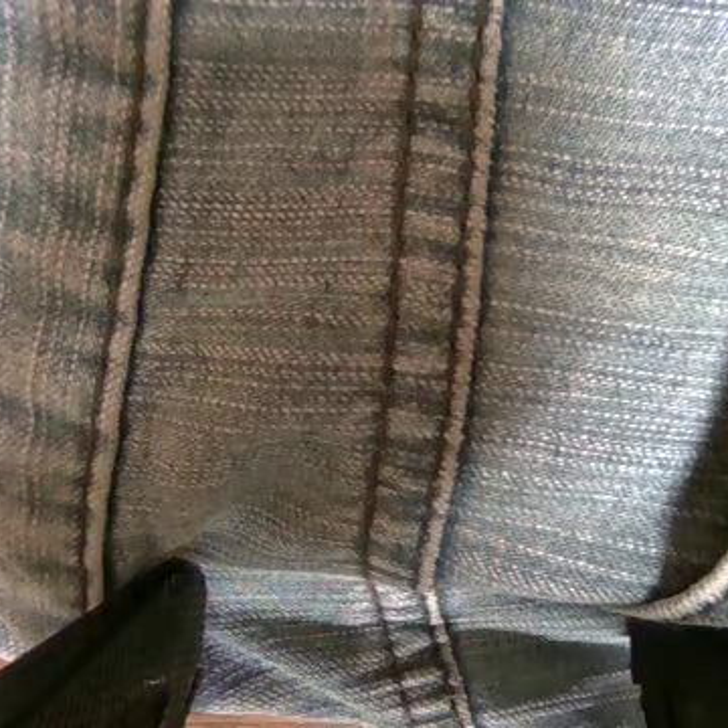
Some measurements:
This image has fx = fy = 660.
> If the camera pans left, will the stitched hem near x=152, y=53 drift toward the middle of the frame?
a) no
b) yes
b
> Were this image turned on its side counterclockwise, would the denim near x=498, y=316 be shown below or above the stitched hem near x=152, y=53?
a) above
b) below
a
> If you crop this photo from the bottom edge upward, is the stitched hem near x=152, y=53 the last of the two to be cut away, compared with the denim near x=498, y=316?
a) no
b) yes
b
